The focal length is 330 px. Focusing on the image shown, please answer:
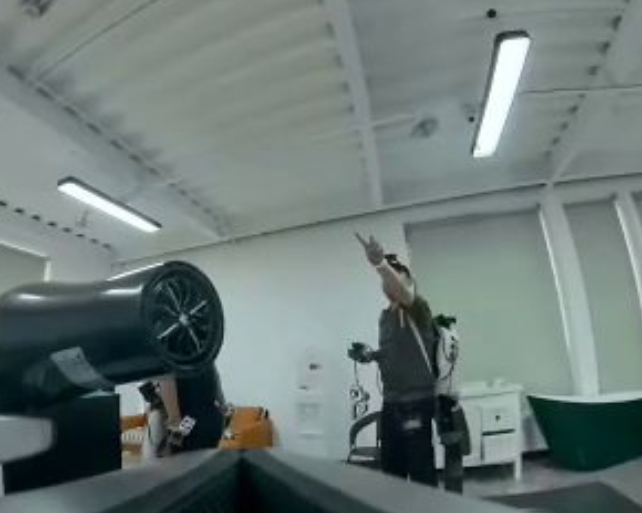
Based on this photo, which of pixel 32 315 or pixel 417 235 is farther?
pixel 417 235

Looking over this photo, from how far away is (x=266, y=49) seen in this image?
1.87 meters

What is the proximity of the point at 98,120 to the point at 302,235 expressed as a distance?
249.7cm

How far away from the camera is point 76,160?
7.896ft

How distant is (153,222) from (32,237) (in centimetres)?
188.0

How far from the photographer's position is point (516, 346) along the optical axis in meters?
3.31

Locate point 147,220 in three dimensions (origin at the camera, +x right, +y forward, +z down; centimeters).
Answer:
(-165.4, 293.8, -37.8)

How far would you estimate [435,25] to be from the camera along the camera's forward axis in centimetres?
184.3

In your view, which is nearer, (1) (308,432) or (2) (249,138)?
(2) (249,138)

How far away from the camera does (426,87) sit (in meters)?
2.35

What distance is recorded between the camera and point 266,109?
2.37 metres

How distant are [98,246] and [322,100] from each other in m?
3.82

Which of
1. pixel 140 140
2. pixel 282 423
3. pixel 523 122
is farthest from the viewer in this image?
pixel 282 423

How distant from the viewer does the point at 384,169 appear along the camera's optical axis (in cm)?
338.4

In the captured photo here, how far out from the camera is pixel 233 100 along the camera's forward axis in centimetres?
222.3

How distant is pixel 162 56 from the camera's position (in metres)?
1.73

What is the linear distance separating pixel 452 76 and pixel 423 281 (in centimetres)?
208.9

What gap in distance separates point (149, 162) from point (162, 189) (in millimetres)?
338

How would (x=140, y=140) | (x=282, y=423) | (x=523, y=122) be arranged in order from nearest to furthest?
(x=140, y=140) → (x=523, y=122) → (x=282, y=423)

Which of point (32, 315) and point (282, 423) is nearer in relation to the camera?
point (32, 315)

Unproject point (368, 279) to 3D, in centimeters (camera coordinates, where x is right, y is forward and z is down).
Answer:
(51.5, 367.0, 24.7)

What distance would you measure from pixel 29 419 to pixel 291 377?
3574 mm

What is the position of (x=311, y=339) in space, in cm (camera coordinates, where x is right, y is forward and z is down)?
(-9.2, 359.2, 89.8)
